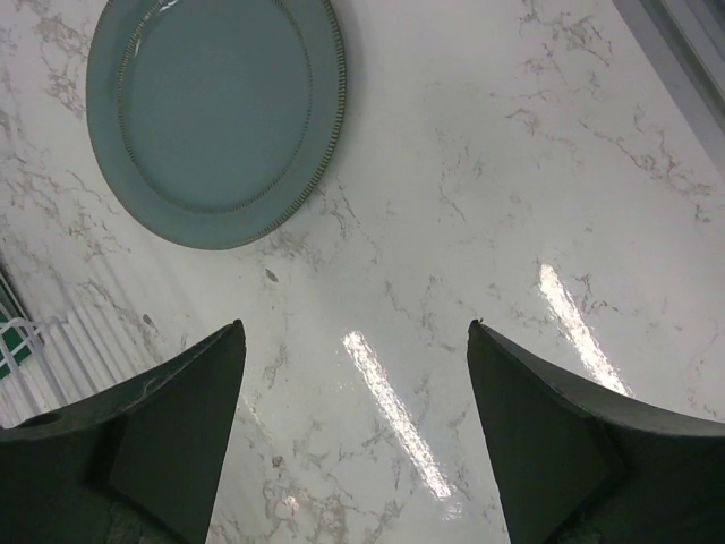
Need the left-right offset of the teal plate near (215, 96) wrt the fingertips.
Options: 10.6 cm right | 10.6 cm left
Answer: 10.6 cm left
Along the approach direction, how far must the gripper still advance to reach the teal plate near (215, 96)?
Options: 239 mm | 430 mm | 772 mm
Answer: 239 mm
